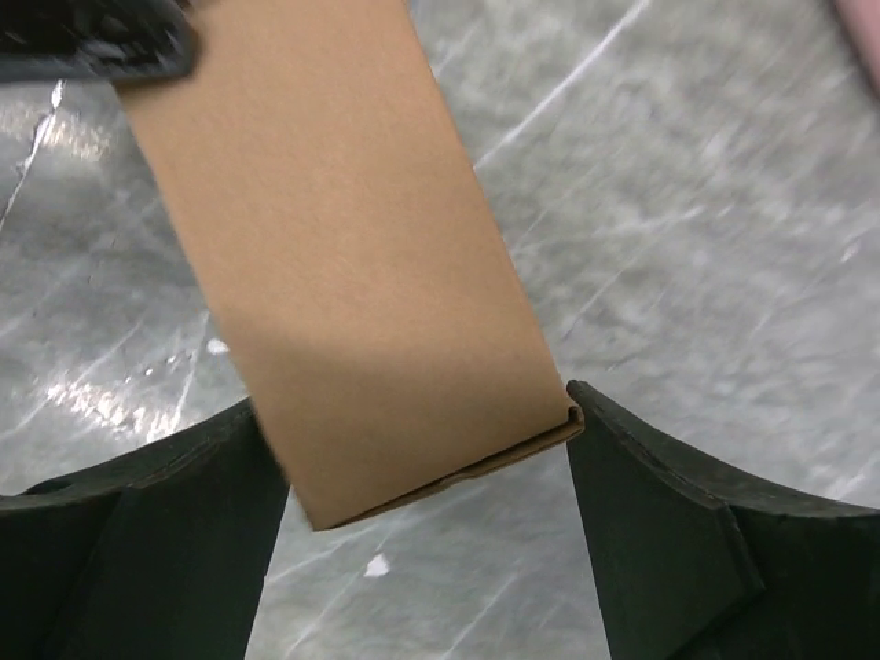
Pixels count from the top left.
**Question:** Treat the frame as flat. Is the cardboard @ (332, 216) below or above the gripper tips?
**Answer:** above

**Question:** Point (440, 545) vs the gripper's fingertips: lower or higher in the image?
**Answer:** lower

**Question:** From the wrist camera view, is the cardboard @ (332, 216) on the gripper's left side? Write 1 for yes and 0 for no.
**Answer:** 1

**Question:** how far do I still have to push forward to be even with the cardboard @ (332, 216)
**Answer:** 0.6 centimetres

